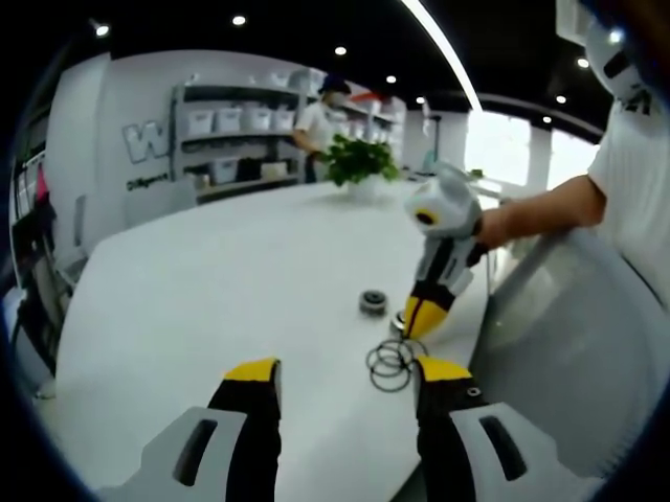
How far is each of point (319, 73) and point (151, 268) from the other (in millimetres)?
3109

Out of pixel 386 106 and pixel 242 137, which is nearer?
pixel 242 137

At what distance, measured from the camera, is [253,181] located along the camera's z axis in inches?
84.05

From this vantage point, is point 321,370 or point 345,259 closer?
point 321,370

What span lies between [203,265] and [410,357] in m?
0.427

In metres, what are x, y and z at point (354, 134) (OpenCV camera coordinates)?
(0.213, -2.052, 3.309)

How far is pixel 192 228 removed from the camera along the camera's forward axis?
626mm

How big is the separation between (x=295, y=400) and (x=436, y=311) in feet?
0.556

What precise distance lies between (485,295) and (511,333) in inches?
4.67

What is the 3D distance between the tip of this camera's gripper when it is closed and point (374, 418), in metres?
0.107

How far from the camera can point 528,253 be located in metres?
0.287

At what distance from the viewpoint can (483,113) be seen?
3517 millimetres

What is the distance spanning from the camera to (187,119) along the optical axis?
1.329 metres

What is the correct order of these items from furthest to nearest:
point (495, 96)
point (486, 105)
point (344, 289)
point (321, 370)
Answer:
point (486, 105), point (495, 96), point (344, 289), point (321, 370)

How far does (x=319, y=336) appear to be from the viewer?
10.37 inches

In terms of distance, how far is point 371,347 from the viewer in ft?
0.817

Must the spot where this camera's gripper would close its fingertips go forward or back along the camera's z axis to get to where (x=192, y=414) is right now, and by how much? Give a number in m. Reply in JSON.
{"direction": "back", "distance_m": 0.065}

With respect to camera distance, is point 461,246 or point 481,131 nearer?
point 461,246

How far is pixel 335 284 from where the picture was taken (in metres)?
0.369

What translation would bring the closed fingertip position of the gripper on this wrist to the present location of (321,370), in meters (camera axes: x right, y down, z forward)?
(-0.025, 0.063, 0.102)

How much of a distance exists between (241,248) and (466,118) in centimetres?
560.3

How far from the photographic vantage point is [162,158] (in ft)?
5.281

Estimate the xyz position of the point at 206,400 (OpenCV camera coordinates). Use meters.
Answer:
(-0.138, 0.146, 0.162)

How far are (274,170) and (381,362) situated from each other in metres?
2.618

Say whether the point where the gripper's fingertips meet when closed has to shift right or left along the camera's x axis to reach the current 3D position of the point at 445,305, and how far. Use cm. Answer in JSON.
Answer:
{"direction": "right", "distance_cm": 10.7}

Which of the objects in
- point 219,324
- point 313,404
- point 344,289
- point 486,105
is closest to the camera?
point 313,404

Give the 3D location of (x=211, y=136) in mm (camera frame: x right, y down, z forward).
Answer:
(-1186, -1109, 1566)
